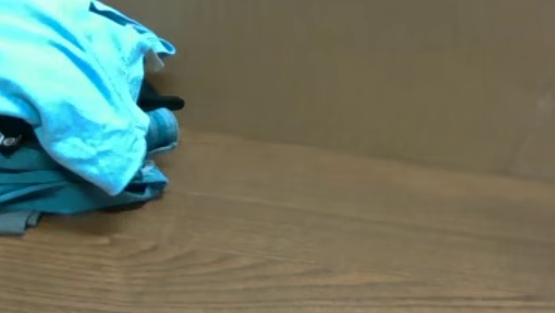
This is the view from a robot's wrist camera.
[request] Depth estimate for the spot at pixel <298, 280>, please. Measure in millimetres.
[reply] Around 382 millimetres.
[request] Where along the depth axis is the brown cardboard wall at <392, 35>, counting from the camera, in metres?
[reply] Depth: 0.571 metres.
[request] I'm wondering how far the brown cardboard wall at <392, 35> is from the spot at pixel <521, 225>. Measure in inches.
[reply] Straight line: 10.0 inches.
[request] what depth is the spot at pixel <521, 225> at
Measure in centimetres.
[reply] Roughly 54.0 centimetres from the viewpoint.
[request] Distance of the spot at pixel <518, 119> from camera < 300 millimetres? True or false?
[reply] false
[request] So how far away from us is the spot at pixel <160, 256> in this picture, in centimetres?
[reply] Estimated at 37.3 centimetres.
